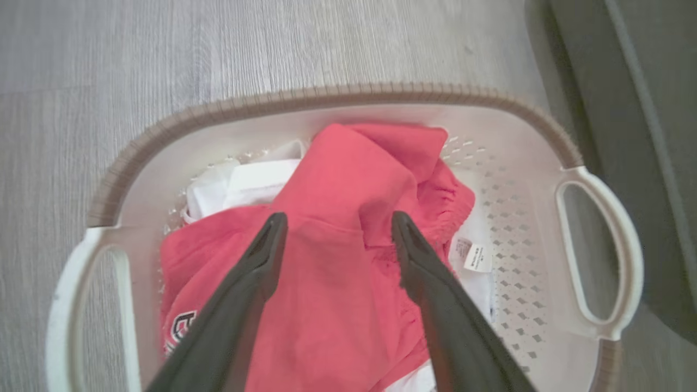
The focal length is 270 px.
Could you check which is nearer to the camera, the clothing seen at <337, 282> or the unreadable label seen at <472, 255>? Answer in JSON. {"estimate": "clothing"}
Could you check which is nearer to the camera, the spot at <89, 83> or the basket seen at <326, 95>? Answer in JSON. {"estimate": "basket seen at <326, 95>"}
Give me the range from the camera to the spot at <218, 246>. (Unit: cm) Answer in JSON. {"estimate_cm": 14.8}
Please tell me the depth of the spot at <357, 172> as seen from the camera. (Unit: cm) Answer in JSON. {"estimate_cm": 14.2}
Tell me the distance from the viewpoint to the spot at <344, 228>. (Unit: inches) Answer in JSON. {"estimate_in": 5.0}
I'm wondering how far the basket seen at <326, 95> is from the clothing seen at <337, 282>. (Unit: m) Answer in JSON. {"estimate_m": 0.100}
